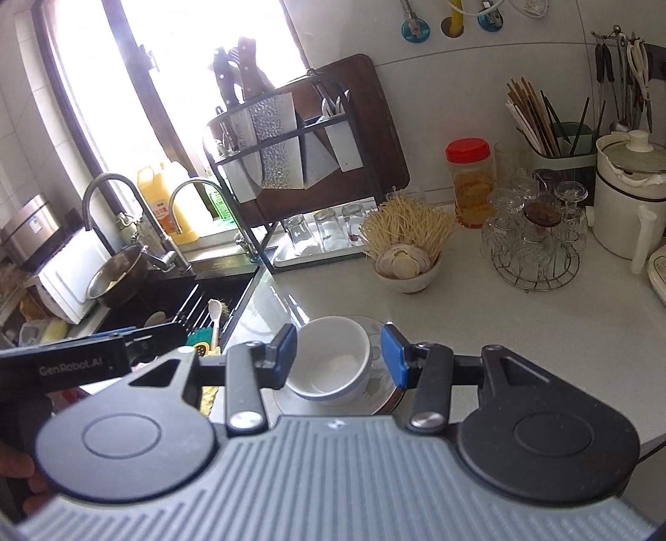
[request] depth from camera for point (227, 95)
[reply] 46.4 cm
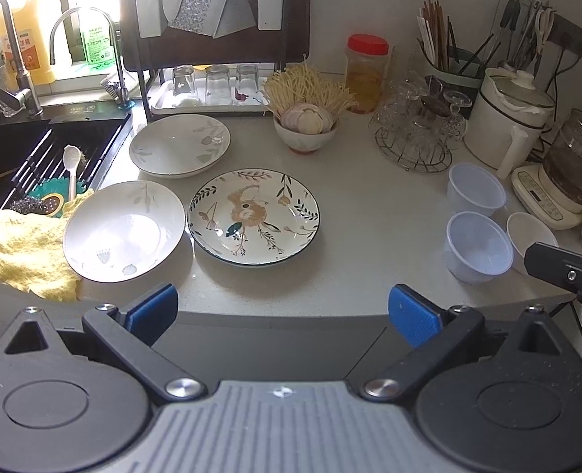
[request] depth from camera for point (89, 75)
[reply] 71.1 cm
